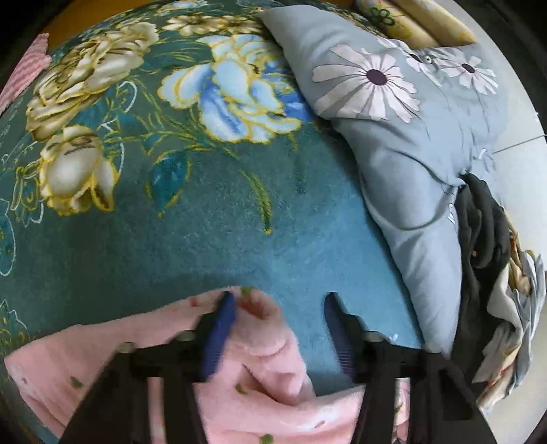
(1) For this image, is the point at (x=123, y=191) less than 8 inches away from the camera? (Y/N)
Solution: Y
(2) quick q: the point at (x=192, y=163) under 3 inches from the cam? (Y/N)
Solution: N
(3) How far from the camera would you say the point at (x=323, y=173) is?
Solution: About 8.1 inches
(4) How far do you reckon the point at (x=323, y=173) is from the point at (x=192, y=163)?
Solution: About 5.1 inches
(5) Measure how far the point at (x=456, y=260) and the point at (x=257, y=109) are from each other.
Solution: About 12.9 inches
(6) From the camera's viewpoint, is the point at (x=257, y=109) closer in than the point at (x=186, y=140)? (Y/N)
Solution: N
(7) the point at (x=456, y=260) or the point at (x=352, y=109) nearer to camera
Solution: The point at (x=352, y=109)
(8) Give the 3D distance separating the point at (x=352, y=109) and the point at (x=123, y=191).
Solution: About 9.1 inches
